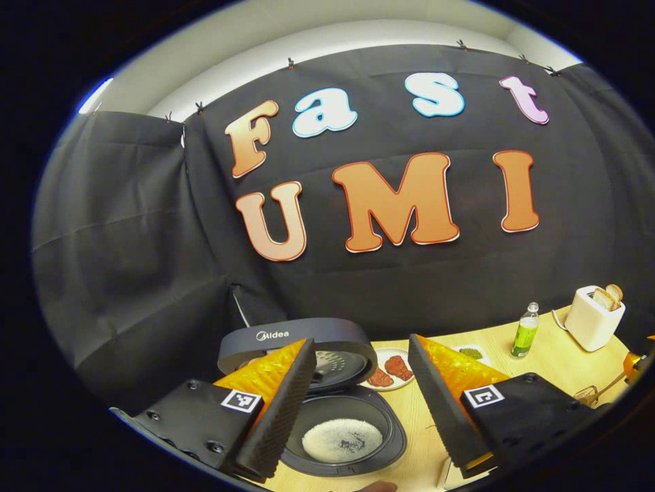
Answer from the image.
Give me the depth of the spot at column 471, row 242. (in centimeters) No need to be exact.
Roughly 55 cm
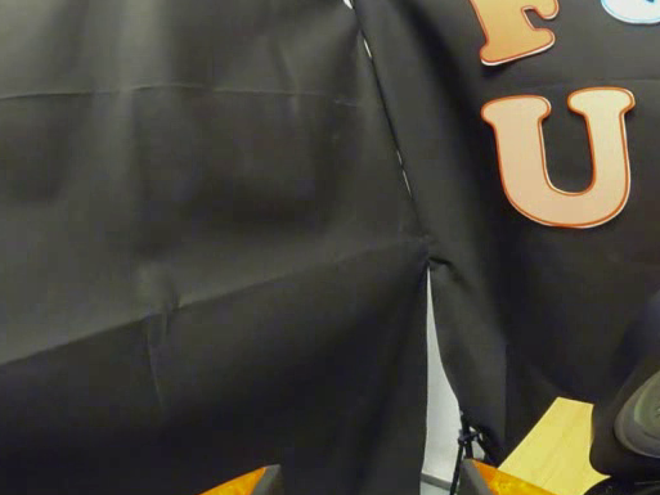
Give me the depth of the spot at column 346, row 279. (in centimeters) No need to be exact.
Roughly 81 cm
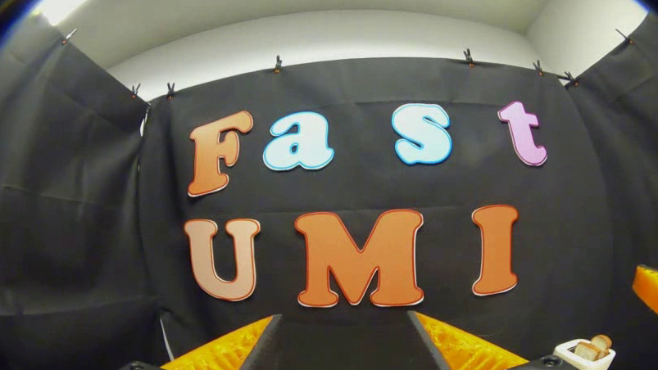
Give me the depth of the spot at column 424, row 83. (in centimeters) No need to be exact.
Roughly 84 cm
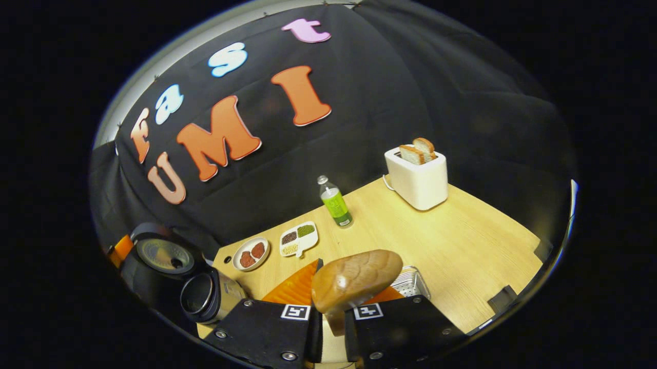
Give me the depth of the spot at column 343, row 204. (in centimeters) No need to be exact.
Roughly 49 cm
